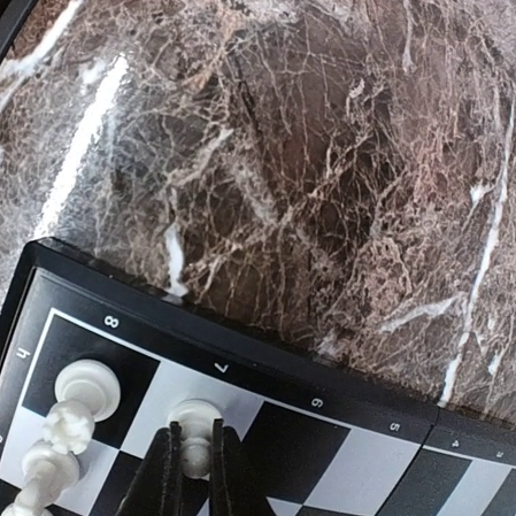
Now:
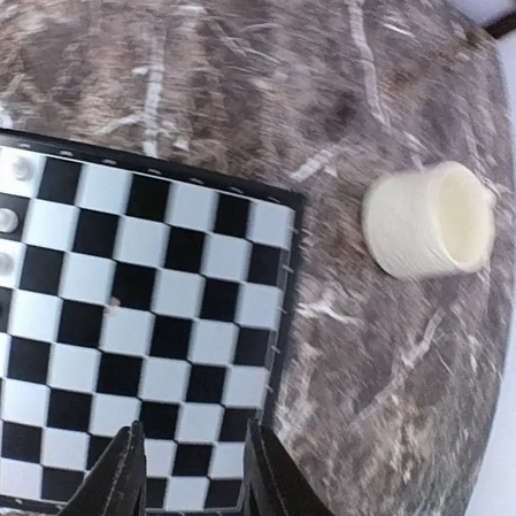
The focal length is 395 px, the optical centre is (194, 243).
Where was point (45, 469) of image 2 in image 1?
out of view
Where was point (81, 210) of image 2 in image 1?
[305, 509]
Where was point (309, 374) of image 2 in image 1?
out of view
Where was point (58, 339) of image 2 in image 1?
out of view
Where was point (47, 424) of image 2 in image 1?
out of view
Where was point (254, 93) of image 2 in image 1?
out of view
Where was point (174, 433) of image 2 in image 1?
out of view
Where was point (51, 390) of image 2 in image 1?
out of view
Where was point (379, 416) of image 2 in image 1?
out of view
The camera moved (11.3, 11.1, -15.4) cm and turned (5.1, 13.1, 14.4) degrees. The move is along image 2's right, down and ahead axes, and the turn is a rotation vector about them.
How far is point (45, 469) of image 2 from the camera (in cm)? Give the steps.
Match in image 1: out of view, so can't triangulate
Estimated depth ≈ 23.9 cm
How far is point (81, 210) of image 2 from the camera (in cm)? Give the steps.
Match in image 1: (305, 509)
Lens distortion: too large to triangulate
Estimated depth ≈ 26.2 cm
